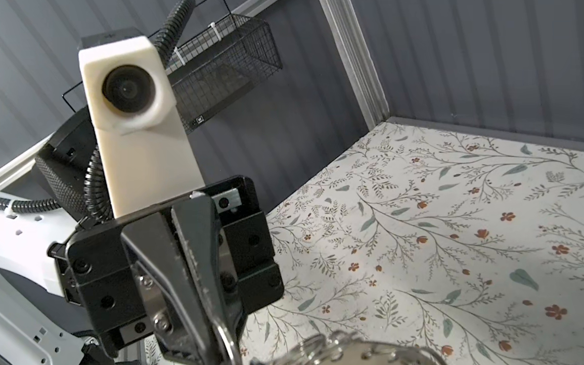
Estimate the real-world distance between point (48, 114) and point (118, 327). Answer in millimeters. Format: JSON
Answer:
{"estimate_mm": 608}
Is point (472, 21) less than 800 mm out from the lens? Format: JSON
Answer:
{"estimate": true}
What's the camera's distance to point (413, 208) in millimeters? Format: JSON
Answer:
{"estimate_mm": 595}
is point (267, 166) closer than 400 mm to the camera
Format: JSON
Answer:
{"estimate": false}
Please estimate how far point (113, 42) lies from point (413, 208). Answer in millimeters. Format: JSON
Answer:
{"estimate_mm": 540}
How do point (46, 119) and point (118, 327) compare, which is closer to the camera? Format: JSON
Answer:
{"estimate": "point (118, 327)"}
